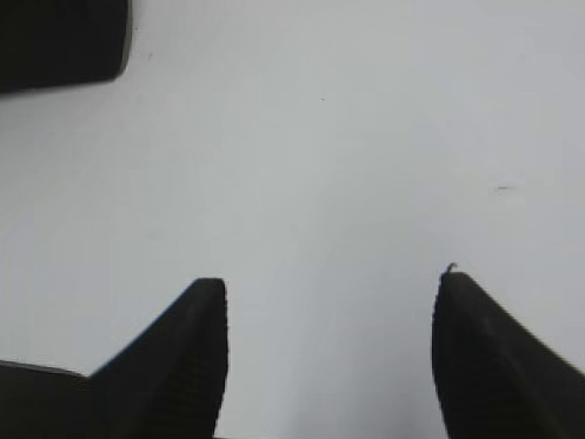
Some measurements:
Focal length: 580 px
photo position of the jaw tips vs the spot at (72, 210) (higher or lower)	lower
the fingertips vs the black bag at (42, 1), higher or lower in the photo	lower
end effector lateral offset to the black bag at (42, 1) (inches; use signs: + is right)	-7
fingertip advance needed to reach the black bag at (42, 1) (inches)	12
